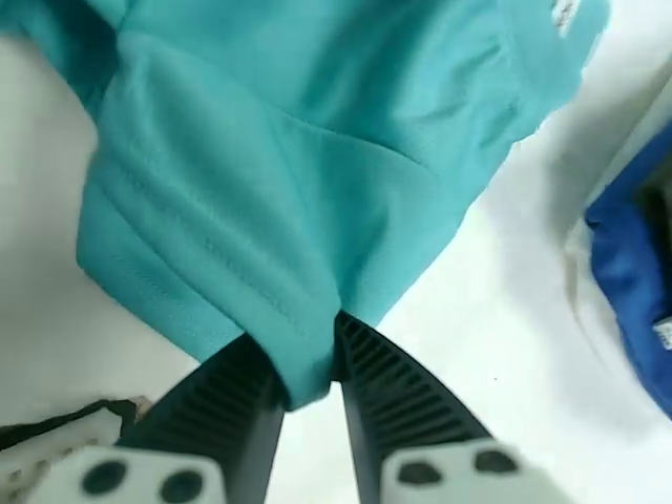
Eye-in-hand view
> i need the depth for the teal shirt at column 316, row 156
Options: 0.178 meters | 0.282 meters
0.178 meters
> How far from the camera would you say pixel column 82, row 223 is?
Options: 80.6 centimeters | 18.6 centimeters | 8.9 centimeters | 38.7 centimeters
18.6 centimeters
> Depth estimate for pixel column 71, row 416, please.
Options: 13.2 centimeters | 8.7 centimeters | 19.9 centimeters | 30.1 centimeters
19.9 centimeters
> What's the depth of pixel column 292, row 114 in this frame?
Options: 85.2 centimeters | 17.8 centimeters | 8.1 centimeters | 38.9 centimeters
17.8 centimeters
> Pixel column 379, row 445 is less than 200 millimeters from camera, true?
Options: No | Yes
Yes
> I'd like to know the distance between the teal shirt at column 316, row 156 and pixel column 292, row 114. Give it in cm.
1.8 centimeters
